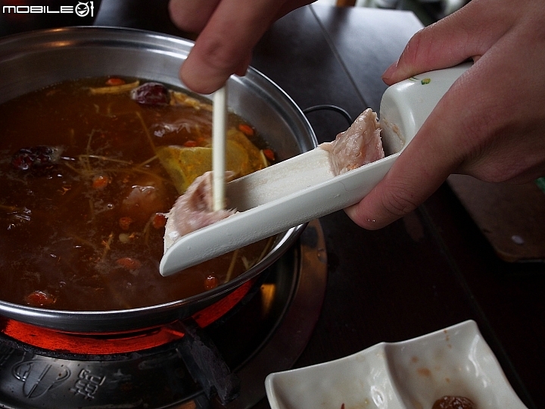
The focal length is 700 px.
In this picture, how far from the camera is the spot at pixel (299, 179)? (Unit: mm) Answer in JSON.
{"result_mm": 369}
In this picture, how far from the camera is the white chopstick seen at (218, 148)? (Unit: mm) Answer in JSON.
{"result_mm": 349}
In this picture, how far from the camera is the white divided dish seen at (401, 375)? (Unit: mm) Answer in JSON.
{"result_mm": 423}
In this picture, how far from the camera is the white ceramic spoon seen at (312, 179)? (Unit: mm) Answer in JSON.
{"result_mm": 368}
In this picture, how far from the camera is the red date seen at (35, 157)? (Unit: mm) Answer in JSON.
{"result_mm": 477}
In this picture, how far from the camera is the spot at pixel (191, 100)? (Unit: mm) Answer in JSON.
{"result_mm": 561}
